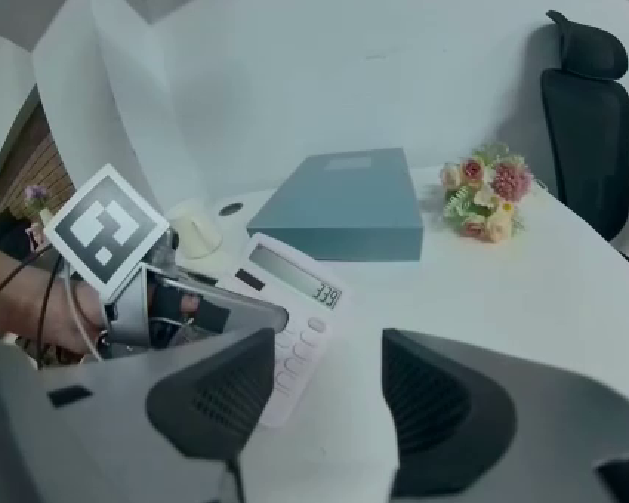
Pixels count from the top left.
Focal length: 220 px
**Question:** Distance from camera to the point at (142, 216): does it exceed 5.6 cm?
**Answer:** Yes.

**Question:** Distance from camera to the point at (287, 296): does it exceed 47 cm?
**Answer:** No.

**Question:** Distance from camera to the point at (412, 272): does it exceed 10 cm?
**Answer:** Yes.

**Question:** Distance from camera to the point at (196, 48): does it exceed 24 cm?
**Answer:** Yes.

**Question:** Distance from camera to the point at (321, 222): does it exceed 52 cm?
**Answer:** No.

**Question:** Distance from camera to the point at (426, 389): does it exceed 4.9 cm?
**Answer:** Yes.

